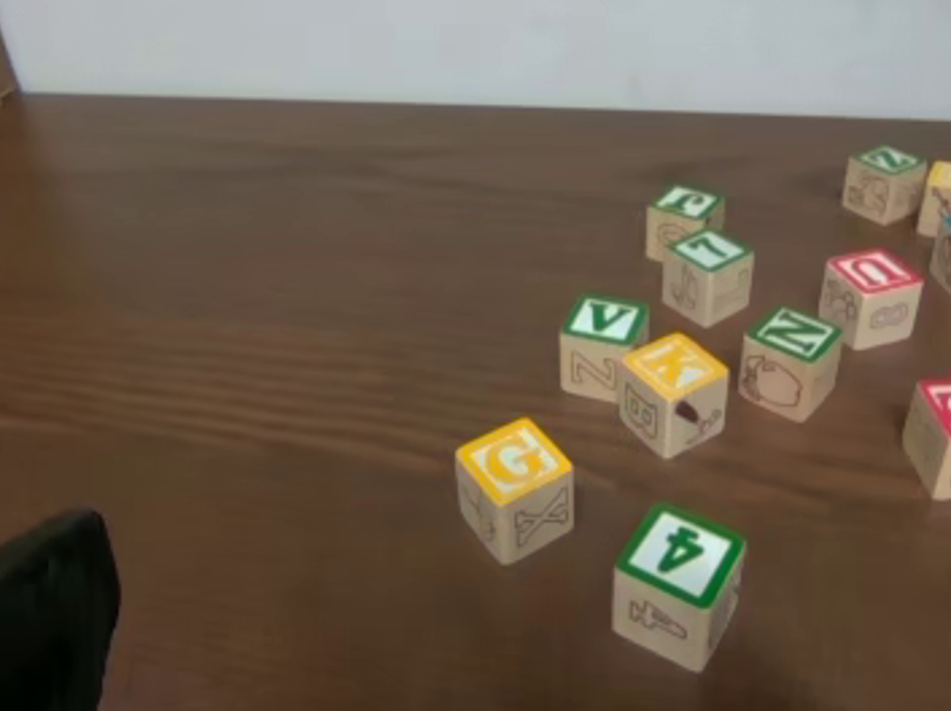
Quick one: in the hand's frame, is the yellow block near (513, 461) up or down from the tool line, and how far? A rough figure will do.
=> down: 12 cm
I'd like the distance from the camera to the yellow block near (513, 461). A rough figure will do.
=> 29 cm
